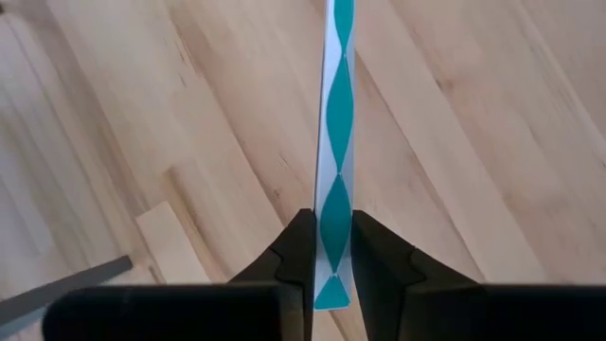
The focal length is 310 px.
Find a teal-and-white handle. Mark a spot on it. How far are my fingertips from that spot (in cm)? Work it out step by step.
Where the fingertips would meet: at (333, 227), depth ≈ 11.0 cm
Teal-and-white handle: at (333, 204), depth ≈ 9.6 cm
Ahead = object depth - fingertip depth = 9.6 - 11.0 = -1.4 cm
Right of the fingertips ≈ -0.1 cm
Down from the fingertips ≈ -0.9 cm
Distance = sqrt(ahead^2 + right^2 + down^2) = sqrt((-1.4)^2 + (-0.1)^2 + (-0.9)^2) = 1.7 cm
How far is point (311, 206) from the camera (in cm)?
28.7
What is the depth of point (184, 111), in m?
0.302
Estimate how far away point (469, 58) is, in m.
0.267
